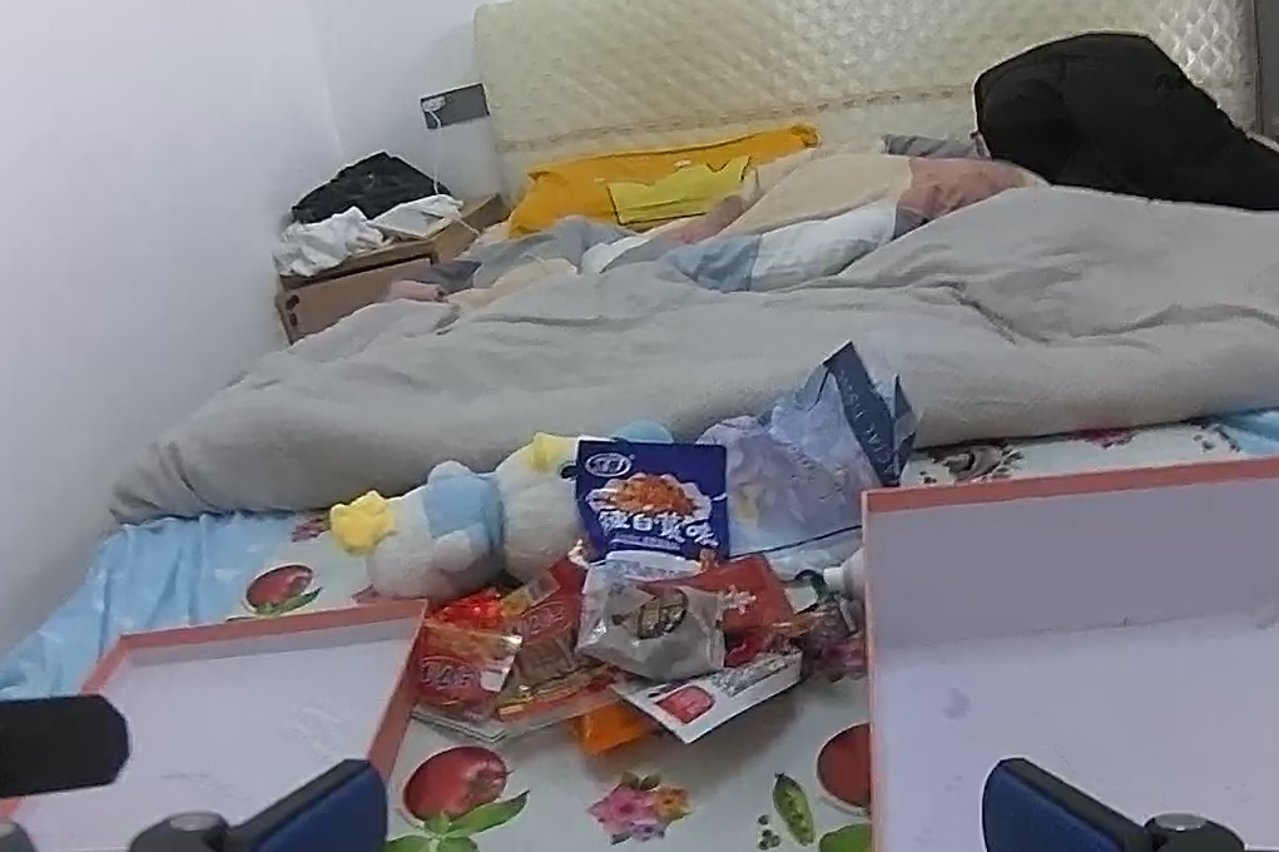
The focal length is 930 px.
How wide do my fingers need to spread to hold the blue-and-white bag? Use centimetres. Digits only.

11.4

From this vantage point, how far off is the blue-and-white bag? Use centimetres. Digits only.

68.3

What's the distance between the shallow orange lid at (258,698) and the blue-and-white plush toy at (459,523)? Use centimetres. Digits only.

21.1

Seen from the camera, which is farther off, the blue-and-white plush toy or the deep orange box?

blue-and-white plush toy

